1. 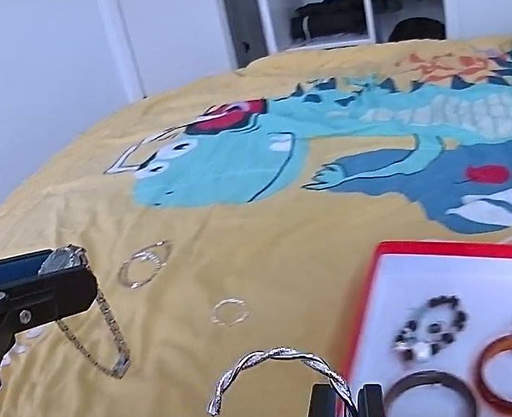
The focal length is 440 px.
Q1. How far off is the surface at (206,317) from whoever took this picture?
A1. 45.0 centimetres

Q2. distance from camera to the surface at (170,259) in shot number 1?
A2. 55.3 centimetres

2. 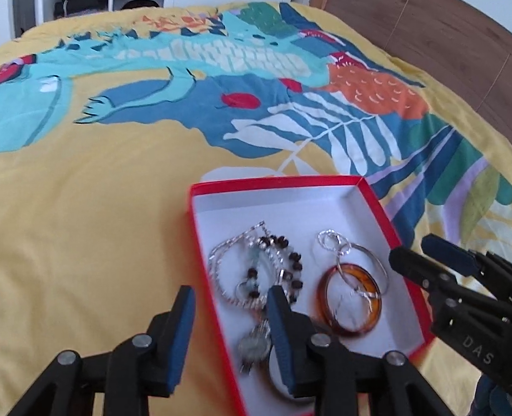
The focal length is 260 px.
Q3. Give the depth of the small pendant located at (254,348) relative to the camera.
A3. 17.7 centimetres

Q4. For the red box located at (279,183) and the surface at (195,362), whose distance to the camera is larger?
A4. The red box located at (279,183)

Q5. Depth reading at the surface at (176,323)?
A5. 8.2 centimetres

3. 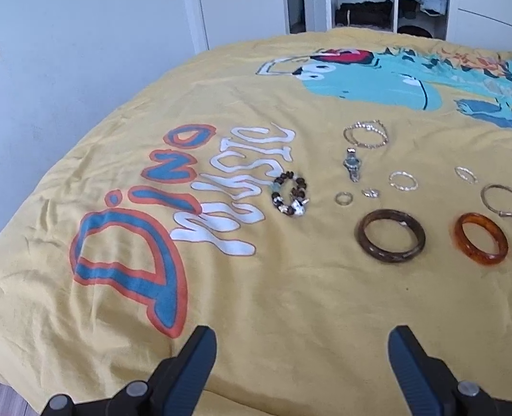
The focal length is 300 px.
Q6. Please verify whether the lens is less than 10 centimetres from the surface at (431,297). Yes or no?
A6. No

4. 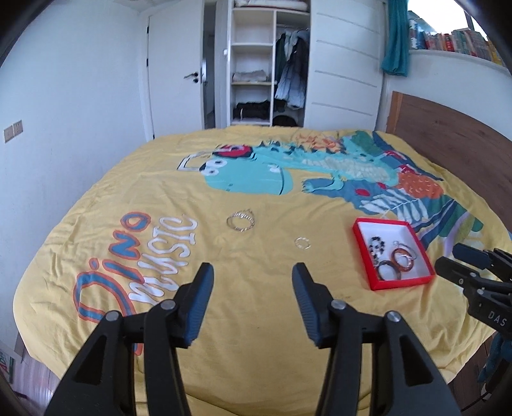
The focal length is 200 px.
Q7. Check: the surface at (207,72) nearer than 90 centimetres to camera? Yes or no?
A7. No

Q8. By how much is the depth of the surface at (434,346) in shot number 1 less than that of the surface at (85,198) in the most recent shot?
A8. 27.5 centimetres

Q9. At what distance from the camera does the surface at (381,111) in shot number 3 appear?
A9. 49.5 centimetres

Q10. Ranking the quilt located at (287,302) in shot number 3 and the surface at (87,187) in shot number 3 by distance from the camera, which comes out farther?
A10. The surface at (87,187) in shot number 3

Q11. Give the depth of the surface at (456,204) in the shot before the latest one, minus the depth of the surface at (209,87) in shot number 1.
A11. -97.6 centimetres

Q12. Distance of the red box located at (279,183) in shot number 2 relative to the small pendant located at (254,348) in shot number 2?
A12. 15.1 centimetres

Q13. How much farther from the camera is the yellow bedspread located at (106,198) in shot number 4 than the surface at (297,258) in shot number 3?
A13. 30.2 centimetres

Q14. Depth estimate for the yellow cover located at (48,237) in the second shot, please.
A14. 17.7 centimetres

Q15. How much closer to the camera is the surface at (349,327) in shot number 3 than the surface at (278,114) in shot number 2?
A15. 12.5 centimetres

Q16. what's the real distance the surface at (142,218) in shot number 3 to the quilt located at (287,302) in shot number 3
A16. 22.2 centimetres

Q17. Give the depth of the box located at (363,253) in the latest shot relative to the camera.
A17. 41.1 centimetres

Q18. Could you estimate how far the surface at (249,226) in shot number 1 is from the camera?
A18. 56.2 centimetres

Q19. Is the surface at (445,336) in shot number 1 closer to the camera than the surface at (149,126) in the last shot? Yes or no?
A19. Yes

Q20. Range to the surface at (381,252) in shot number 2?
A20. 25.9 centimetres

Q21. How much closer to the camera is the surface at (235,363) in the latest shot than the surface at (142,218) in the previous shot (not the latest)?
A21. 12.5 centimetres

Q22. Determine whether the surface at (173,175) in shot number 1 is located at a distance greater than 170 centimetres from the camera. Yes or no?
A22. No

